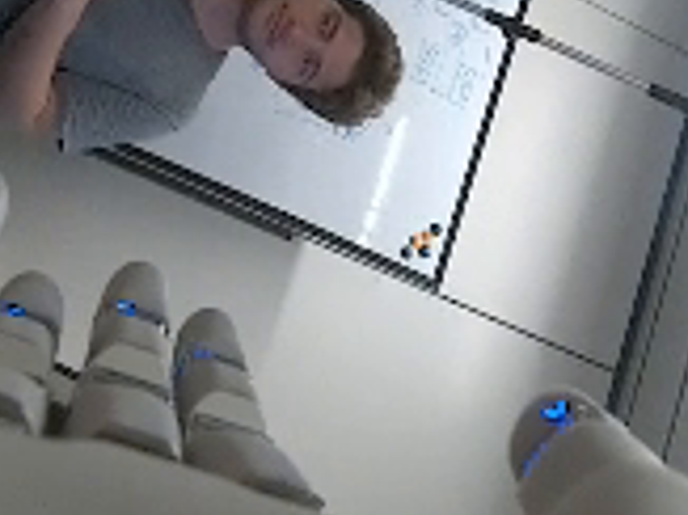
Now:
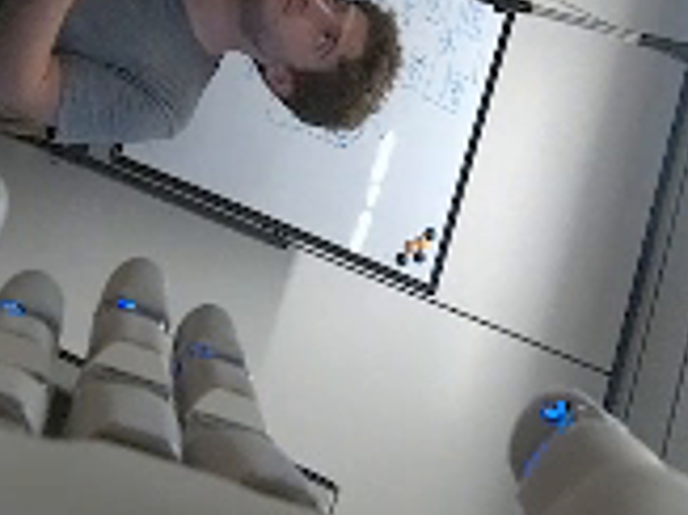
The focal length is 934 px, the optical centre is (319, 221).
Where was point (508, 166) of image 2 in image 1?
[516, 161]
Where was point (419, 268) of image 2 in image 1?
[424, 262]
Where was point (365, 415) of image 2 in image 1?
[367, 407]
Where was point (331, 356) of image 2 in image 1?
[335, 350]
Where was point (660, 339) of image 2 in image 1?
[665, 340]
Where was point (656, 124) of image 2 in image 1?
[667, 123]
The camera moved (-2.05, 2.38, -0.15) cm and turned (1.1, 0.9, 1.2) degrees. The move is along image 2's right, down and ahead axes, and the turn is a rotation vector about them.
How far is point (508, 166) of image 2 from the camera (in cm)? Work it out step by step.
In image 1: (516, 161)
Lens distortion: small
With the camera's turn undone = (516, 161) rotated by (-1.1, -0.9, -1.2) degrees = (499, 175)
Parallax in x = 499 - 508 = -9 px, too small to triangulate
Depth by eye ~ 244.4 cm
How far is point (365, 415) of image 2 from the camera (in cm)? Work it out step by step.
In image 1: (367, 407)
Lens distortion: small, but non-square pixels can throw off triangulation
Depth by eye ~ 232.4 cm
